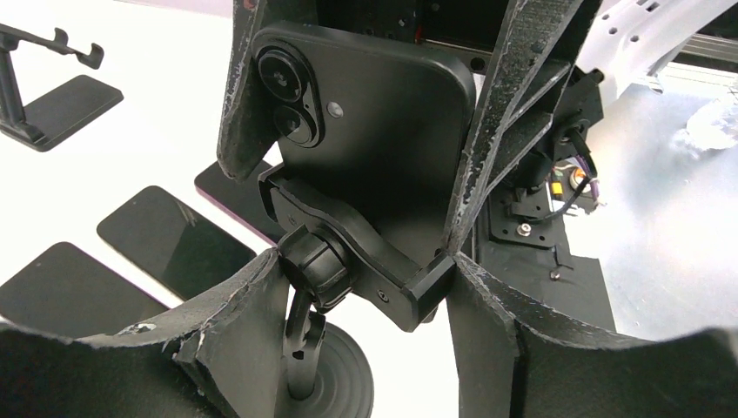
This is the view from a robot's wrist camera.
Query: I'd like the distance from the camera to the spot at pixel 386,87. (Unit: centimeters)
Result: ~10.2 cm
Query: I'd like the distance from the camera to the spot at pixel 104,91. (Unit: centimeters)
Result: ~46.0 cm
Query: I'd like the distance from the camera to the spot at pixel 77,204. (Unit: centimeters)
Result: ~37.1 cm
Query: I'd like the distance from the camera to the spot at pixel 384,46. (Unit: centimeters)
Result: ~9.7 cm
Query: I'd like the distance from the camera to the spot at pixel 399,101. (Unit: centimeters)
Result: ~10.3 cm
Query: I'd like the distance from the camera to the spot at pixel 41,20. (Unit: centimeters)
Result: ~53.9 cm
Query: Estimate how far from the lens the spot at pixel 201,252 is. (Unit: centimeters)
Result: ~35.0 cm
Query: I need the actual distance from the spot at pixel 104,91 to the spot at pixel 201,252, not the on-screen one. (Unit: centimeters)
Result: ~27.7 cm
